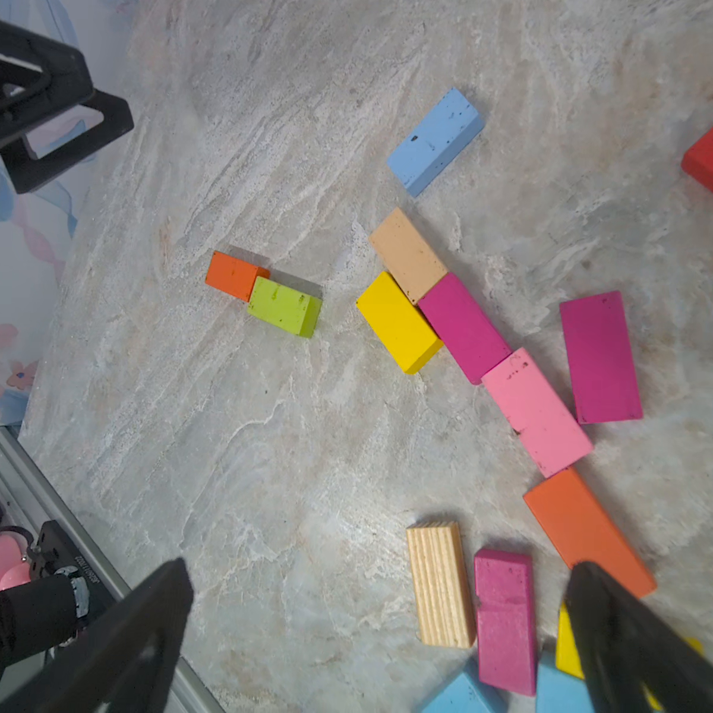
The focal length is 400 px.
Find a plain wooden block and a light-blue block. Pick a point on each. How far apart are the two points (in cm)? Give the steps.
Plain wooden block: pixel (444, 612), depth ~ 22.8 cm
Light-blue block: pixel (453, 125), depth ~ 25.8 cm
Offset in the image plane ~ 27.7 cm
Depth offset = 25.8 - 22.8 = 3.0 cm
Straight-line distance = sqrt(offset in the image plane**2 + depth offset**2) = sqrt(27.7**2 + 3.0**2) = 27.9 cm
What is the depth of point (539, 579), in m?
0.22
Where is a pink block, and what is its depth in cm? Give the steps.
Location: (603, 375)
Edges: (590, 296), (610, 420)
Size in the image = sqrt((610 - 590)**2 + (420 - 296)**2) = 126 px
Real size ~ 6.0 cm
Distance from the camera = focal length * real size / size in the image = 400 * 6.0 / 126 = 19.0 cm
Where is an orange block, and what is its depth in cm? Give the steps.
Location: (583, 533)
Edges: (564, 560), (614, 524)
Size in the image = sqrt((614 - 564)**2 + (560 - 524)**2) = 62 px
Real size ~ 3.0 cm
Distance from the camera = focal length * real size / size in the image = 400 * 3.0 / 62 = 19.4 cm
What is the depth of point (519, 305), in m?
0.24
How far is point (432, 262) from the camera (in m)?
0.26
